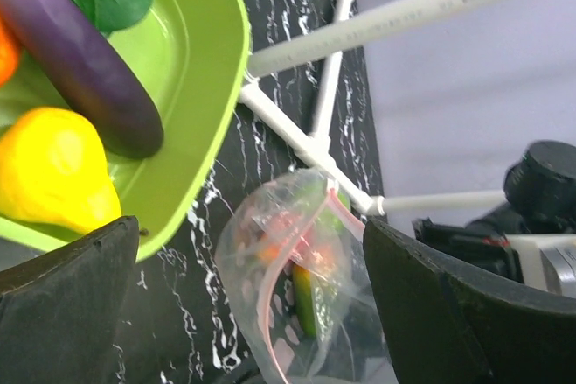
If you ran np.fliplr on the photo, which side would the yellow fruit @ <44, 178> appear on, left or right?
[A] left [B] right
=> [B]
If we cropped this photo down to only its left half, would the part of the lime-green tray @ <185, 47> still be in it?
[A] no [B] yes
=> [B]
To approach the purple eggplant @ <95, 81>, should a gripper at the image's centre head right or left in the picture?
[A] left [B] right
=> [A]
Stitching this image onto the left end of a panorama, would the yellow fruit @ <44, 178> sit nearer the stitch line than the far edge?
[A] yes [B] no
=> [B]
